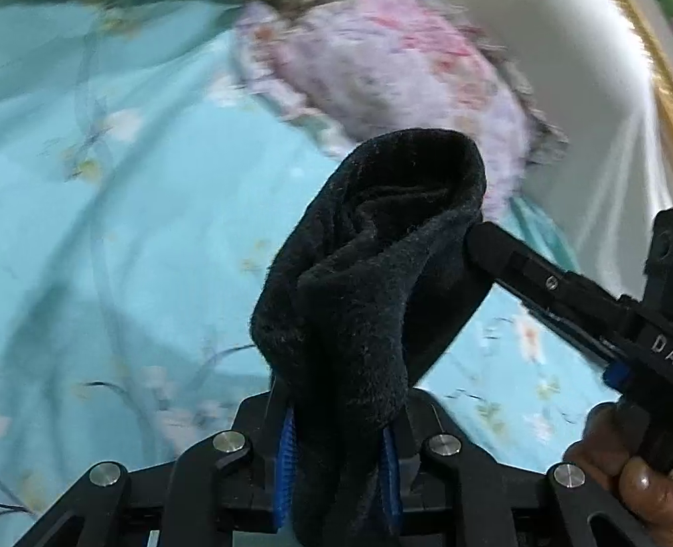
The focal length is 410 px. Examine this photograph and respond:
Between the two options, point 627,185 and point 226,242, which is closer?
point 226,242

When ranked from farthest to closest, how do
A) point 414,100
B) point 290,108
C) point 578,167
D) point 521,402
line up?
point 578,167 > point 521,402 > point 414,100 > point 290,108

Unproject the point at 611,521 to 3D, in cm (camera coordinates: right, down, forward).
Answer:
(4.9, 4.5, 5.2)

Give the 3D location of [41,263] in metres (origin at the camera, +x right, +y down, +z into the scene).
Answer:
(-0.147, -0.004, 0.168)

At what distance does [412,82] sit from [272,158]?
0.206 meters

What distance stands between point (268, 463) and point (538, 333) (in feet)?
2.154

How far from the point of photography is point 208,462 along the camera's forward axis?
0.241 ft

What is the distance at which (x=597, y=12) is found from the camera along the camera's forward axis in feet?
1.420

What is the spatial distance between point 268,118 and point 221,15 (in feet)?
0.399

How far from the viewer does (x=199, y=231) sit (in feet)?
0.865

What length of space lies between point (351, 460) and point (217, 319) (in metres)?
0.167

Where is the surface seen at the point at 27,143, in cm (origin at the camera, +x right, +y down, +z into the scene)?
(-17.9, -7.3, 18.0)

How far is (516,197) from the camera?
632 millimetres

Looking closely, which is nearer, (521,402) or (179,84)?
(179,84)

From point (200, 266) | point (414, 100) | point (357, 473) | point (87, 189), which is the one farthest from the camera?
point (414, 100)

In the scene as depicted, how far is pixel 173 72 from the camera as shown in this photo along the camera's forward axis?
271 mm

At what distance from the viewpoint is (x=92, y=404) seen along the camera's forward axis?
0.169 metres

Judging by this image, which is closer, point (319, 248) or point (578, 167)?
point (319, 248)

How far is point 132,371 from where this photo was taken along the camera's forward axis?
19.3cm

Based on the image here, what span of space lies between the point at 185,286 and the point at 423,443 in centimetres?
19.5

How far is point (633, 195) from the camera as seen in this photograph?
60.4 centimetres

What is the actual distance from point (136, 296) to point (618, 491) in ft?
0.863

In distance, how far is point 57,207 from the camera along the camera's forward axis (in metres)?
0.181
